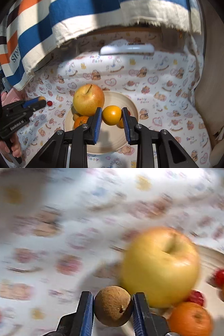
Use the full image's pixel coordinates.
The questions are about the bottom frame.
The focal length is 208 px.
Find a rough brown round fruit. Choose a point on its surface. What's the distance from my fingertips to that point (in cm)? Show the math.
Where the fingertips would meet: at (109, 298), depth ≈ 13.1 cm
Rough brown round fruit: at (112, 306), depth ≈ 11.2 cm
Ahead = object depth - fingertip depth = 11.2 - 13.1 = -1.9 cm
Right of the fingertips ≈ 0.2 cm
Down from the fingertips ≈ 0.0 cm
Total distance = sqrt(ahead^2 + right^2 + down^2) = sqrt((-1.9)^2 + 0.2^2 + 0.0^2) = 1.9 cm
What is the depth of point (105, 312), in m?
0.112
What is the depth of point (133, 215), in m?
0.238
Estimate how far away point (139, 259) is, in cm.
20.1
